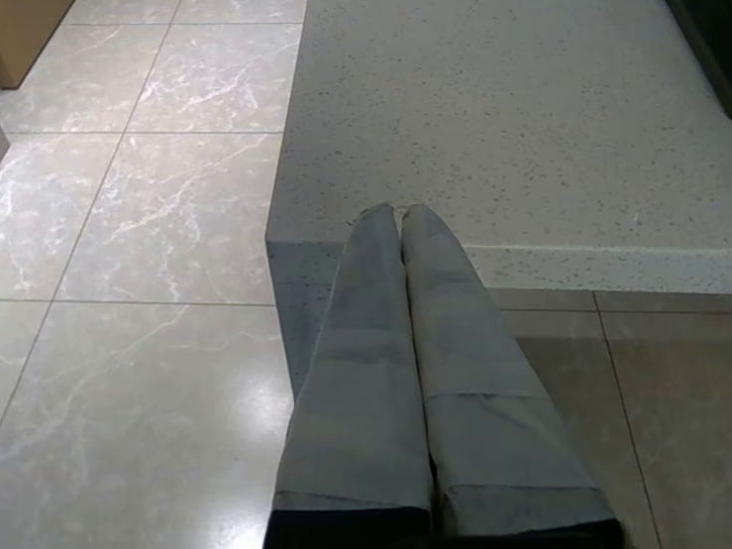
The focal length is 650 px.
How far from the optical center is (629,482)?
1158 mm

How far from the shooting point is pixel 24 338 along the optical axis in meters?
1.345

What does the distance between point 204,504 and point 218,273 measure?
0.535 metres

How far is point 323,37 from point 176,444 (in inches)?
35.61

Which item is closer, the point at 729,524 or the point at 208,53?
the point at 729,524

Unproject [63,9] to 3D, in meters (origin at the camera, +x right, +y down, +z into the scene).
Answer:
(-1.095, -0.960, 2.251)

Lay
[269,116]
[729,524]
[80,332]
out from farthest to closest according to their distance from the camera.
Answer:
[269,116]
[80,332]
[729,524]

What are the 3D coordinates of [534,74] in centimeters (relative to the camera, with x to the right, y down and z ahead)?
(12.7, -15.2, 49.0)

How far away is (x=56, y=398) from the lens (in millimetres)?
1256

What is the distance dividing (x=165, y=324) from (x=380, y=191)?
3.520 feet

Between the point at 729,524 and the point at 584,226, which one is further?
the point at 729,524

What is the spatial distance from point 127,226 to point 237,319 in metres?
0.419

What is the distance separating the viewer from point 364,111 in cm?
46.2

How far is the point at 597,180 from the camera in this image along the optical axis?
1.358 feet

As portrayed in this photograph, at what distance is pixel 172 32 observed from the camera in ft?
7.137

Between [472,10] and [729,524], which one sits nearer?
[472,10]

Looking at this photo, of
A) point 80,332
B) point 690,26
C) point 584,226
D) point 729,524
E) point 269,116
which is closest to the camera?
point 584,226

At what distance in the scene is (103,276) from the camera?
57.38 inches

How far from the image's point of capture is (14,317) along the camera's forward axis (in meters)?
1.380

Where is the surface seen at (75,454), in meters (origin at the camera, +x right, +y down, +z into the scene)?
(-0.543, 0.335, 1.181)

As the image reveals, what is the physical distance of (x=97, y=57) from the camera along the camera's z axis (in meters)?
2.070

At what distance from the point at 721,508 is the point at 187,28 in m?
2.052

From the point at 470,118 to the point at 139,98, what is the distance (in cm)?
170.2
